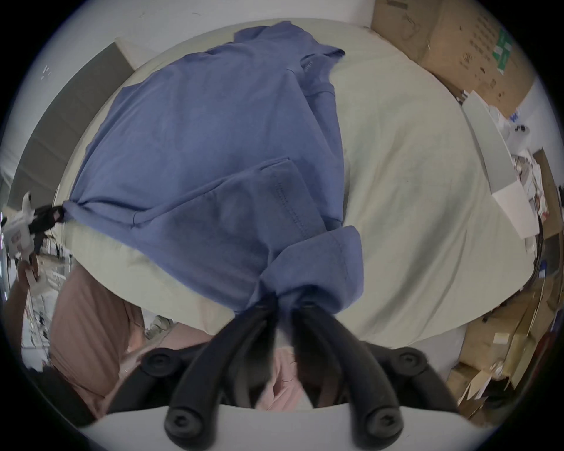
What's the distance from my viewpoint to point (204, 269)?
(A) 62 mm (B) 119 mm (C) 32 mm
B

What depth would a depth sensor at the camera report for point (150, 178)?
(A) 90 mm (B) 141 mm (C) 222 mm
B

Find the depth of point (220, 107).
(A) 80 mm (B) 146 mm (C) 44 mm
B

What's the depth of point (228, 208) in this frame?
(A) 552 mm (B) 126 mm (C) 60 mm (D) 264 mm
B

Estimate how far point (307, 165) lies from point (389, 310) in the physical scene.
(A) 572 mm (B) 274 mm (C) 131 mm (D) 1192 mm
C

